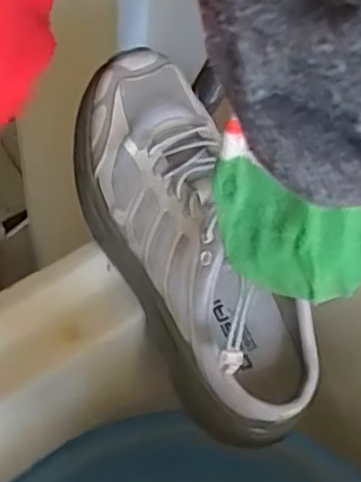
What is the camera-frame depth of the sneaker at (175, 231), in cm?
46.5
